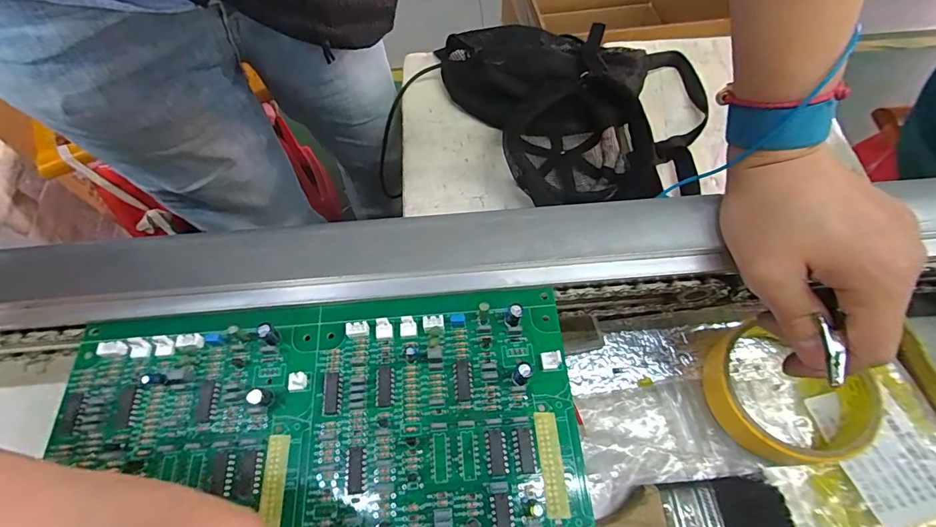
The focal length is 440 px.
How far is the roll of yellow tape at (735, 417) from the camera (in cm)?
27.8
